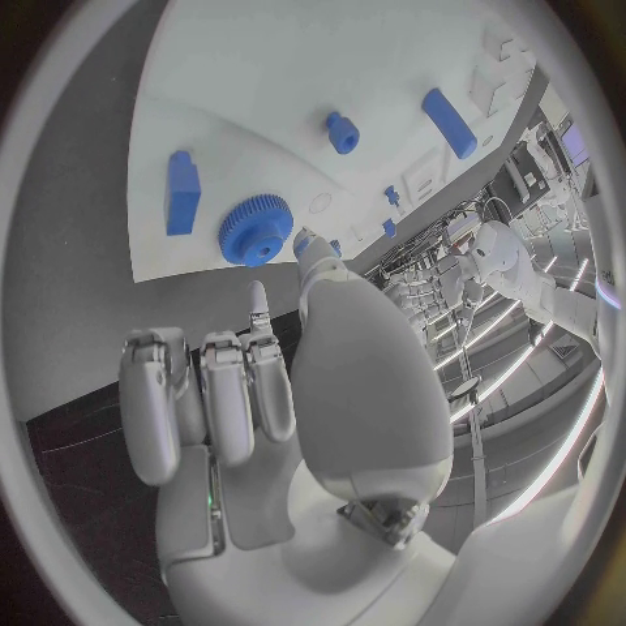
Range to point (372,138)?
A: 4.7 cm
B: 15.6 cm
C: 2.6 cm
D: 8.6 cm
D
dist point (211,304) to point (372,138)?
A: 23.4 cm
B: 9.1 cm
C: 14.6 cm
A
What depth would a depth sensor at the camera report for point (343,205)?
A: 7.9 cm
B: 3.7 cm
C: 17.0 cm
C
Which is nearer to us in this shot, point (429,286) or point (161,244)?
A: point (161,244)
B: point (429,286)
A
